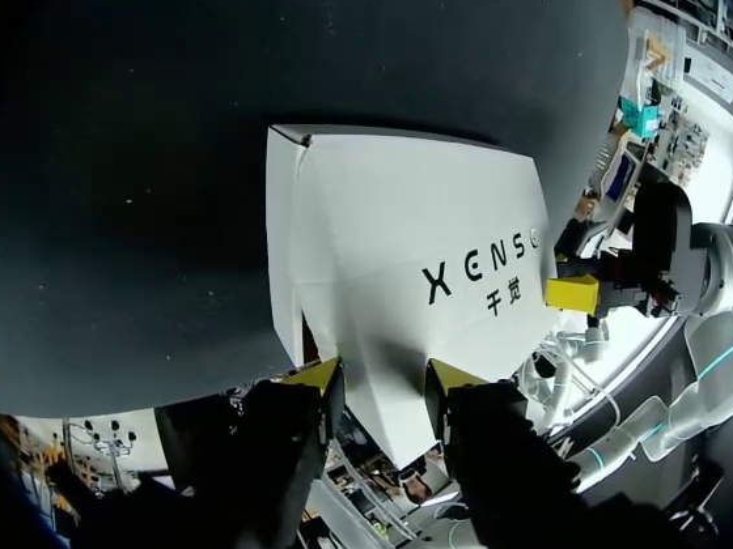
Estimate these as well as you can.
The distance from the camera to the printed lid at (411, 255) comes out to 118mm.
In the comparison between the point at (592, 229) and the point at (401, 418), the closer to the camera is the point at (401, 418).
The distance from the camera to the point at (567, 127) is 261mm.
